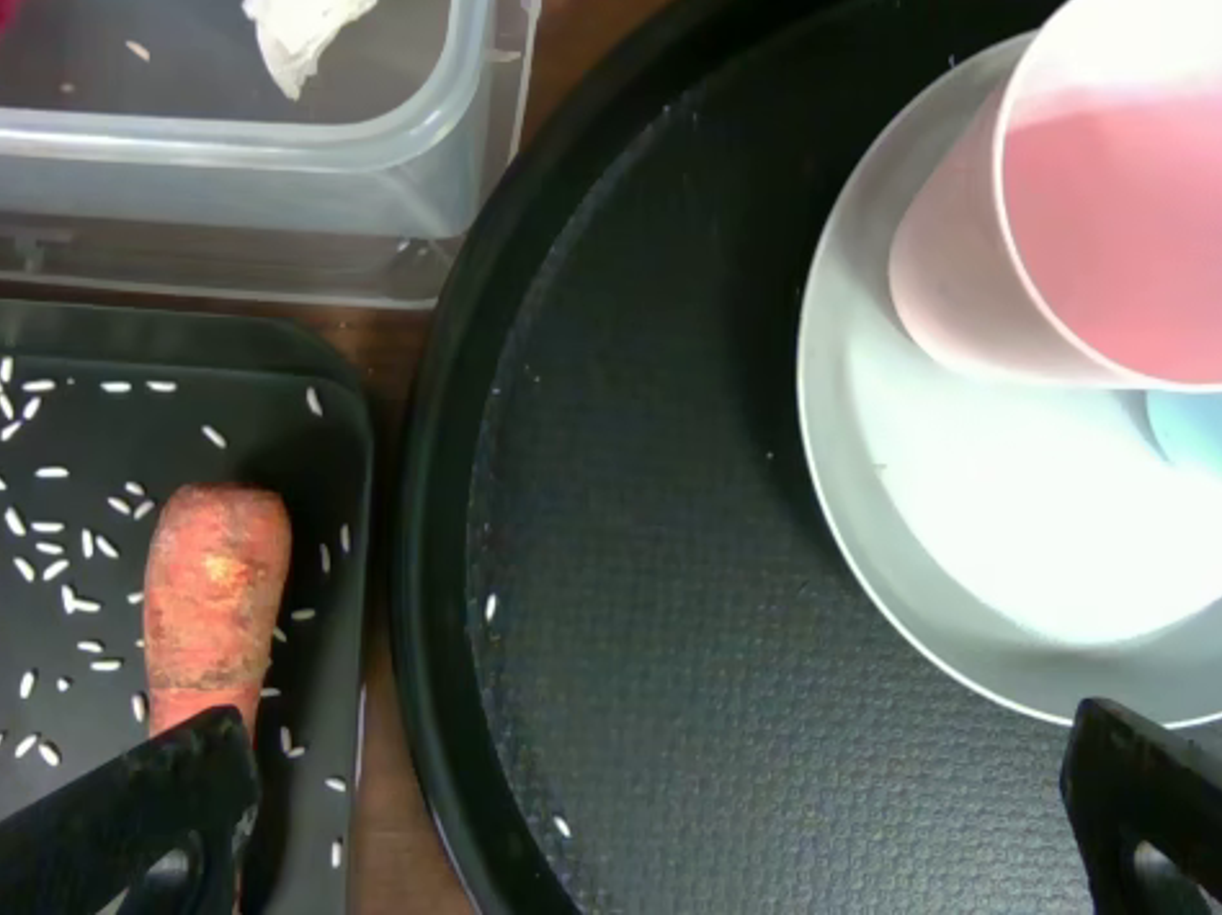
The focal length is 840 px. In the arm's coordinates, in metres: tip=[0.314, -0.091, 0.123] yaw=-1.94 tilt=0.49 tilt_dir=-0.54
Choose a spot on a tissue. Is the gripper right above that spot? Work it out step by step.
Tissue: at (318, 27)
Going straight down, the gripper lands at: (616, 588)
Offset right in the image ≈ -0.077 m
Offset up in the image ≈ 0.140 m
Image right, in the arm's axes = (cos(yaw), sin(yaw)) = (cos(-1.94), sin(-1.94)) = (-0.361, -0.933)
Image up, in the arm's axes = (-sin(yaw), cos(yaw)) = (0.933, -0.361)
Move = offset right × image right + offset up × image up = -0.077 × (-0.361, -0.933) + 0.140 × (0.933, -0.361) = (0.158, 0.021) m
Target = tip + move = (0.314, -0.091) + (0.158, 0.021) = (0.472, -0.070) m
Distance to move = √(0.158² + 0.021²) = 0.159 m
Lined up (within 0.02 m)? 0.159 ≥ 0.02, so no
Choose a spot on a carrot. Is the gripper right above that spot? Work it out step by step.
Carrot: at (215, 606)
Going straight down, the gripper lands at: (616, 588)
Offset right in the image ≈ -0.093 m
Offset up in the image ≈ -0.001 m
Image right, in the arm's axes = (cos(yaw), sin(yaw)) = (cos(-1.94), sin(-1.94)) = (-0.361, -0.933)
Image up, in the arm's axes = (-sin(yaw), cos(yaw)) = (0.933, -0.361)
Move = offset right × image right + offset up × image up = -0.093 × (-0.361, -0.933) + (-0.001) × (0.933, -0.361) = (0.033, 0.087) m
Target = tip + move = (0.314, -0.091) + (0.033, 0.087) = (0.347, -0.004) m
Distance to move = √(0.033² + 0.087²) = 0.093 m
Lined up (within 0.02 m)? 0.093 ≥ 0.02, so no
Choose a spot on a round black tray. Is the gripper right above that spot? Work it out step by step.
Round black tray: at (617, 506)
Going straight down, the gripper lands at: (616, 588)
Offset right in the image ≈ 0.000 m
Offset up in the image ≈ 0.022 m
Image right, in the arm's axes = (cos(yaw), sin(yaw)) = (cos(-1.94), sin(-1.94)) = (-0.361, -0.933)
Image up, in the arm's axes = (-sin(yaw), cos(yaw)) = (0.933, -0.361)
Move = offset right × image right + offset up × image up = 0.000 × (-0.361, -0.933) + 0.022 × (0.933, -0.361) = (0.021, -0.008) m
Target = tip + move = (0.314, -0.091) + (0.021, -0.008) = (0.335, -0.099) m
Distance to move = √(0.021² + (-0.008)²) = 0.022 m
Lined up (within 0.02 m)? 0.022 ≥ 0.02, so no
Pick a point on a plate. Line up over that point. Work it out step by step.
Plate: at (1053, 581)
Going straight down, the gripper lands at: (616, 588)
Offset right in the image ≈ 0.124 m
Offset up in the image ≈ 0.002 m
Image right, in the arm's axes = (cos(yaw), sin(yaw)) = (cos(-1.94), sin(-1.94)) = (-0.361, -0.933)
Image up, in the arm's axes = (-sin(yaw), cos(yaw)) = (0.933, -0.361)
Move = offset right × image right + offset up × image up = 0.124 × (-0.361, -0.933) + 0.002 × (0.933, -0.361) = (-0.043, -0.116) m
Target = tip + move = (0.314, -0.091) + (-0.043, -0.116) = (0.271, -0.207) m
Distance to move = √((-0.043)² + (-0.116)²) = 0.124 m
Lined up before moving (within 0.02 m)? 0.124 ≥ 0.02, so no
